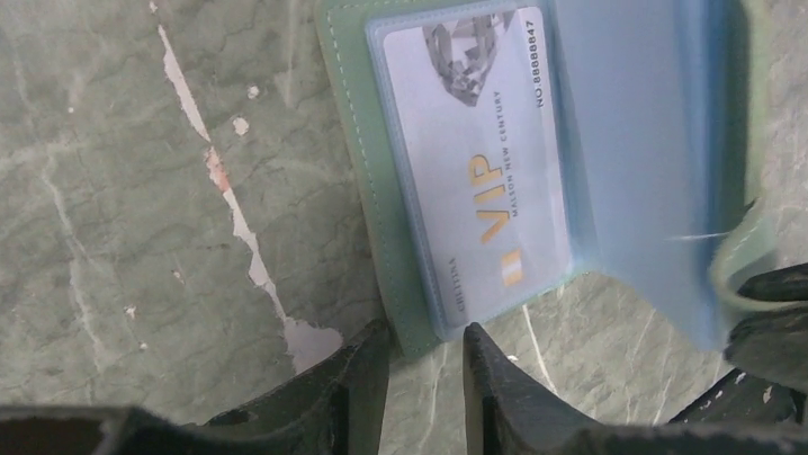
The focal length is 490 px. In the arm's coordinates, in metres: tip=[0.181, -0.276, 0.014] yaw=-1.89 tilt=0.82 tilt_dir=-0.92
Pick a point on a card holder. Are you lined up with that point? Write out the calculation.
Card holder: at (546, 140)
Spot straight below the gripper: (417, 326)
Error right in the image: about 0.044 m
Error up in the image: about 0.058 m
Image right, in the arm's axes = (cos(yaw), sin(yaw)) = (cos(-1.89), sin(-1.89)) = (-0.314, -0.949)
Image up, in the arm's axes = (-sin(yaw), cos(yaw)) = (0.949, -0.314)
Move = error right * image right + error up * image up = 0.044 * (-0.314, -0.949) + 0.058 * (0.949, -0.314) = (0.041, -0.060) m
Goal = tip + move = (0.181, -0.276) + (0.041, -0.060) = (0.222, -0.336) m
Distance to move = sqrt(0.041^2 + (-0.060)^2) = 0.073 m
Lined up (within 0.02 m)? 0.073 >= 0.02, so no
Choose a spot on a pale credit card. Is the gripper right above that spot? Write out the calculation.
Pale credit card: at (467, 64)
Spot straight below the gripper: (417, 326)
Error right in the image: about 0.013 m
Error up in the image: about 0.077 m
Image right, in the arm's axes = (cos(yaw), sin(yaw)) = (cos(-1.89), sin(-1.89)) = (-0.314, -0.949)
Image up, in the arm's axes = (-sin(yaw), cos(yaw)) = (0.949, -0.314)
Move = error right * image right + error up * image up = 0.013 * (-0.314, -0.949) + 0.077 * (0.949, -0.314) = (0.069, -0.037) m
Goal = tip + move = (0.181, -0.276) + (0.069, -0.037) = (0.250, -0.313) m
Distance to move = sqrt(0.069^2 + (-0.037)^2) = 0.078 m
Lined up (within 0.02 m)? 0.078 >= 0.02, so no
